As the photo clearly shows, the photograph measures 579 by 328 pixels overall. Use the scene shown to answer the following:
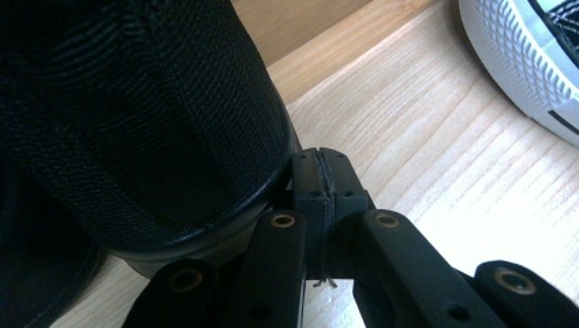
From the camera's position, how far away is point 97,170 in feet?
0.267

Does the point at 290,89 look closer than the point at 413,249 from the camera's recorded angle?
No

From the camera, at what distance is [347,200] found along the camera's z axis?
0.078 meters

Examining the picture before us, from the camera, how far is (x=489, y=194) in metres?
0.144

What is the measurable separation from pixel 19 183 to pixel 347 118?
0.135 m

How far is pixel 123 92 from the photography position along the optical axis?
0.234ft

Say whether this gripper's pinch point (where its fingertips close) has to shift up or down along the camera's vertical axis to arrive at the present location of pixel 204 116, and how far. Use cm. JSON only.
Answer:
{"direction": "up", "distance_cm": 2.0}

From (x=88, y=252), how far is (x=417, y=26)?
8.05 inches

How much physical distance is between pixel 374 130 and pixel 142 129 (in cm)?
11.4

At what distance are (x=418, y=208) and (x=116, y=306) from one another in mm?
141

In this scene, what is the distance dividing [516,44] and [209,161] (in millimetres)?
154

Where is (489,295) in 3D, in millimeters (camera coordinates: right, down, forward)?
(38, 25, 55)

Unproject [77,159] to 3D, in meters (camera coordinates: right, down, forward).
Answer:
(-0.056, -0.001, 0.078)

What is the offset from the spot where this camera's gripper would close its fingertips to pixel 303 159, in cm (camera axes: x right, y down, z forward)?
(-0.5, -0.8, -1.4)

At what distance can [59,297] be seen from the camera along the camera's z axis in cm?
9.8

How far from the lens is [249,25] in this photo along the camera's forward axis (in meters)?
0.173

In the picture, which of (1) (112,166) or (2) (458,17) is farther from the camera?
(2) (458,17)

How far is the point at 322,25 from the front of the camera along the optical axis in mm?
174

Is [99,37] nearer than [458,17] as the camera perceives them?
Yes

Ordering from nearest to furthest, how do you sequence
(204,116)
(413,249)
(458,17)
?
(413,249)
(204,116)
(458,17)

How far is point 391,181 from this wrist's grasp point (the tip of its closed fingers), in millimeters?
52

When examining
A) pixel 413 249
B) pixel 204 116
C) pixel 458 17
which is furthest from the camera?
pixel 458 17

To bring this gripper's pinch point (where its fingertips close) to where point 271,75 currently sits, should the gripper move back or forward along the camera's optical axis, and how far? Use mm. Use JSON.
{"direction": "forward", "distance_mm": 42}

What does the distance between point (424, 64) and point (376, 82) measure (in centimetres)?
3.2

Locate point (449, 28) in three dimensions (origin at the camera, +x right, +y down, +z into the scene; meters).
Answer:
(0.099, -0.083, 0.180)

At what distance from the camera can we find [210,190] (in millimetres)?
96

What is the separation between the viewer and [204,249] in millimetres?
92
